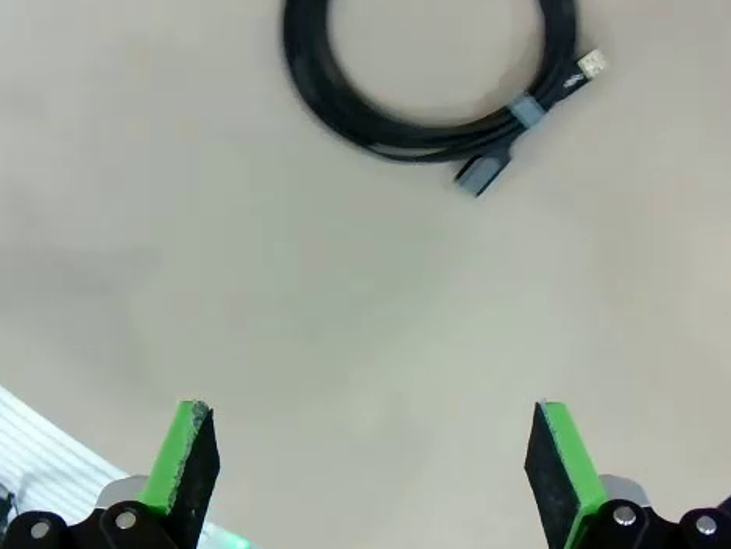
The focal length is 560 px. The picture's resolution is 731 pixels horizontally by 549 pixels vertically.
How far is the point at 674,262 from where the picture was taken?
0.317 metres

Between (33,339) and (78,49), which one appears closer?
(78,49)

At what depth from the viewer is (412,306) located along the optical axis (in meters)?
0.346

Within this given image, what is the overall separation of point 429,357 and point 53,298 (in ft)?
0.891

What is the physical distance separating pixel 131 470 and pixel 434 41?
1.344 feet

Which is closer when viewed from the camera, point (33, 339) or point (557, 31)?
point (557, 31)

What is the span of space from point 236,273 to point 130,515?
257 millimetres

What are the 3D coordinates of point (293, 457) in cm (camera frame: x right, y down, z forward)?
(-5.4, 13.9, 41.0)

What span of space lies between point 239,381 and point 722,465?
0.400m

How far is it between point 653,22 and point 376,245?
0.680ft

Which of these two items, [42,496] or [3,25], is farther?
[42,496]

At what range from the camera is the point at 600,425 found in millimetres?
375

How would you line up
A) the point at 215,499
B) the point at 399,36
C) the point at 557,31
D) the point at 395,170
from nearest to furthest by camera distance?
1. the point at 557,31
2. the point at 399,36
3. the point at 395,170
4. the point at 215,499

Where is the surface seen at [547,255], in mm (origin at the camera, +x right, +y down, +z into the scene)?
(109, -12, 324)

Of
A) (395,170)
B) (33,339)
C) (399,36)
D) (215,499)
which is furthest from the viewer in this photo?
(215,499)

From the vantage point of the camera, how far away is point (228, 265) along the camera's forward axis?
344 millimetres

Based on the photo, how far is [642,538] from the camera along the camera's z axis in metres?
0.093

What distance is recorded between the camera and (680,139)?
0.285m

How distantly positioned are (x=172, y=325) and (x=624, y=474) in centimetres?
36.1

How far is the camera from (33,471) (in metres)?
0.685

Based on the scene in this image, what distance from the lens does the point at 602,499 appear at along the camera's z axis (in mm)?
103

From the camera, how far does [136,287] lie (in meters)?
0.357

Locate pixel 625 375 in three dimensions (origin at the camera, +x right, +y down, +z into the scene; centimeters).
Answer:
(18.0, 6.9, 35.5)
